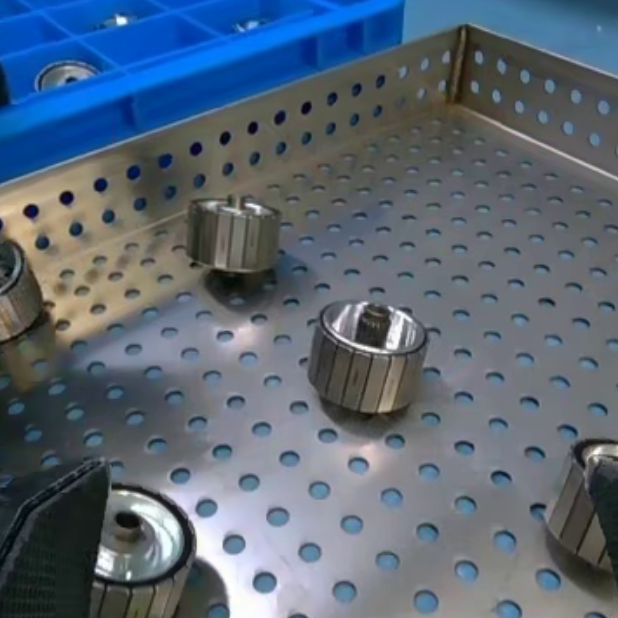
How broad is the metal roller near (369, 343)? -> Approximately 34 mm
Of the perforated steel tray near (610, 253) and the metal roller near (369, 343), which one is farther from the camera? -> The perforated steel tray
